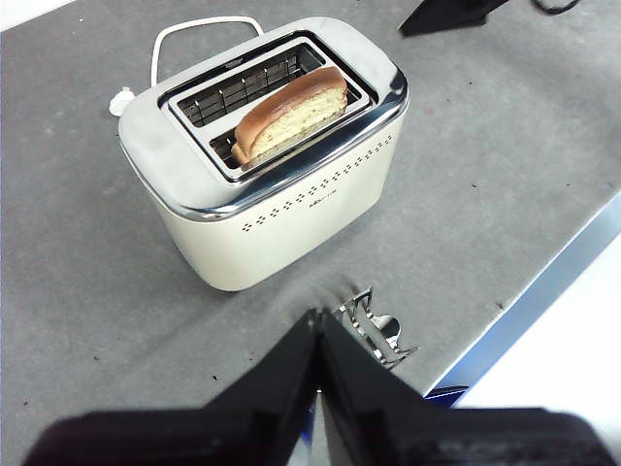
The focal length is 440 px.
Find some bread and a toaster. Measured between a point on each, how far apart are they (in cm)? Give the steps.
Bread: pixel (313, 99), depth ≈ 34.9 cm
Toaster: pixel (240, 222), depth ≈ 35.6 cm
Offset in the image plane ≈ 11.4 cm
Depth offset = 35.6 - 34.9 = 0.7 cm
Straight-line distance = √(offset in the image plane² + depth offset²) = √(11.4² + 0.7²) = 11.4 cm
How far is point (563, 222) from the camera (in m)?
0.56
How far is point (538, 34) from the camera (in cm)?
72.1
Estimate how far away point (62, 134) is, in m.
0.59
